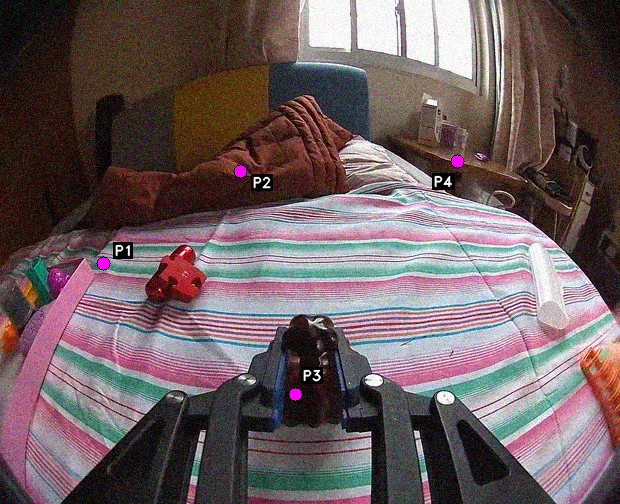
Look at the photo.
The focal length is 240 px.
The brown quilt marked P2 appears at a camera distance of 33.8 cm.
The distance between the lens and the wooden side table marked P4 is 63.6 cm.
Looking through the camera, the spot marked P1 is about 23.7 cm away.
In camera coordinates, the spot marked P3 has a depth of 9.8 cm.
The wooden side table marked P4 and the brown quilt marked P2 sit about 72.0 cm from each other.
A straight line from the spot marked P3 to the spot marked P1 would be 31.6 cm long.
